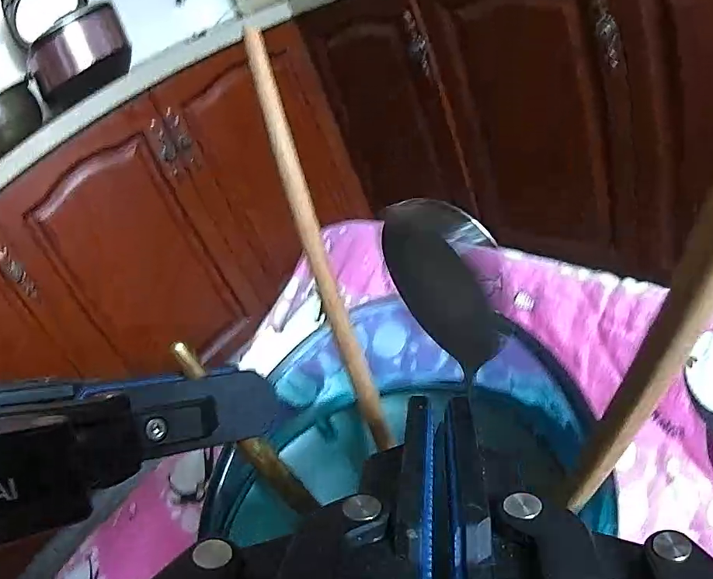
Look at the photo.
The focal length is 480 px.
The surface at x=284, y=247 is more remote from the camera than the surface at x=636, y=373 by 1.191 metres.
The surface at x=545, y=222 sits 0.977 metres from the camera.
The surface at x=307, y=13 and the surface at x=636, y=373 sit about 1.213 metres from each other.
